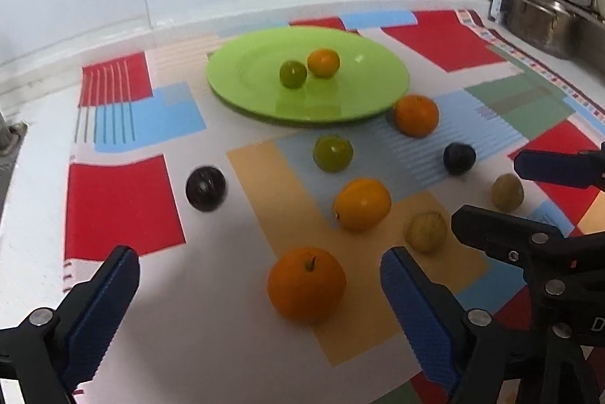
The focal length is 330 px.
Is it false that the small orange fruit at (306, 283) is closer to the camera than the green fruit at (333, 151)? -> no
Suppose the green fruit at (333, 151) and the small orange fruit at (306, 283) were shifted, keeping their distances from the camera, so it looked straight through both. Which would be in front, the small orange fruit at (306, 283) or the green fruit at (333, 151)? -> the small orange fruit
